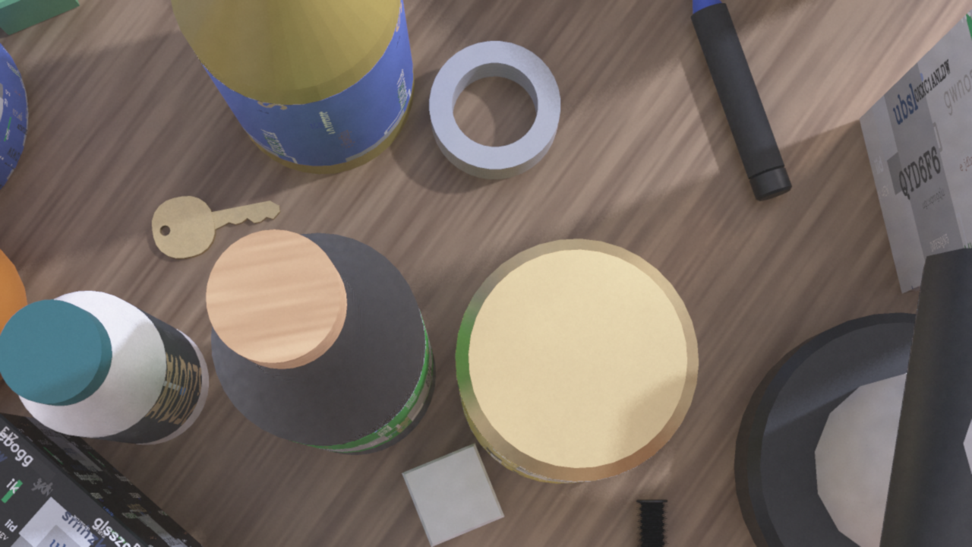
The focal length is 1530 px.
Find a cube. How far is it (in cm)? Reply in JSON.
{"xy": [452, 494], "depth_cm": 53.7}
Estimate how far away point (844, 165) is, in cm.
58.2
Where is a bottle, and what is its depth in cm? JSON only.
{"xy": [320, 341], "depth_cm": 34.0}
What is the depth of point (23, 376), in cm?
43.7
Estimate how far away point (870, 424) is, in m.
0.47
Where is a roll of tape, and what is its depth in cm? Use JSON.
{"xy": [502, 66], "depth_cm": 57.2}
